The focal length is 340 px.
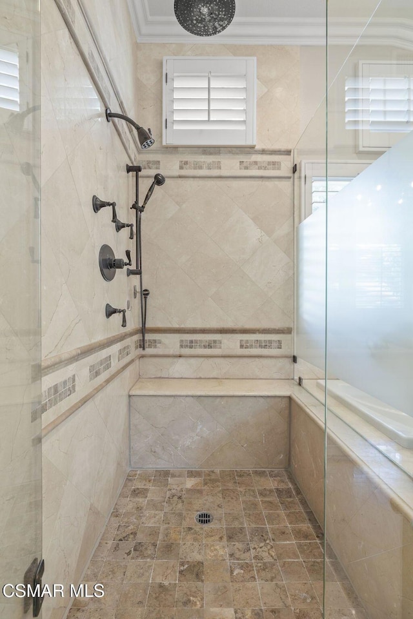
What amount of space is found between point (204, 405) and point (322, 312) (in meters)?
0.96

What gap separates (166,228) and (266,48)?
156 cm

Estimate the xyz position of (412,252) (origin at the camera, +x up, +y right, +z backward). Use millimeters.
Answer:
(116, 419, -687)

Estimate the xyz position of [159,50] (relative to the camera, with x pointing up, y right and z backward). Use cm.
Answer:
(194, -35, -252)

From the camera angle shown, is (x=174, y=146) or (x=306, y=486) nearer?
(x=306, y=486)

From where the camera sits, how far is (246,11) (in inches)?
93.7

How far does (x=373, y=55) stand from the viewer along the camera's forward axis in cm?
83

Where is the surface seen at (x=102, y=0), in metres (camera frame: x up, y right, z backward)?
(1.46, -0.49, -1.60)

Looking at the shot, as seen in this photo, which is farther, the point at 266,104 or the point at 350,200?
the point at 266,104

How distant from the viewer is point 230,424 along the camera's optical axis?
221 cm

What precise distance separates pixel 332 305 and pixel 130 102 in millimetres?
1996

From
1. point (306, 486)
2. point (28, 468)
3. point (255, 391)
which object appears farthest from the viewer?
point (255, 391)

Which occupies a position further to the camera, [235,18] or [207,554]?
[235,18]

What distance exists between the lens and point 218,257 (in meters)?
2.58

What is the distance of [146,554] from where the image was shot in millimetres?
1448

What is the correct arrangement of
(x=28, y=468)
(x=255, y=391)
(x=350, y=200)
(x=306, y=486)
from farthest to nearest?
(x=255, y=391) → (x=306, y=486) → (x=350, y=200) → (x=28, y=468)

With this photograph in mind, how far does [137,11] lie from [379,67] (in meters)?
2.29

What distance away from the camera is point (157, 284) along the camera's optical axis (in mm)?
2576

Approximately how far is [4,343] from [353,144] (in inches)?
39.1

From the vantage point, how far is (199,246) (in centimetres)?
257

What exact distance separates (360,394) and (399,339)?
0.24 meters

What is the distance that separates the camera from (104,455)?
1628 millimetres

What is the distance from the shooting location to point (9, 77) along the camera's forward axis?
0.57 meters
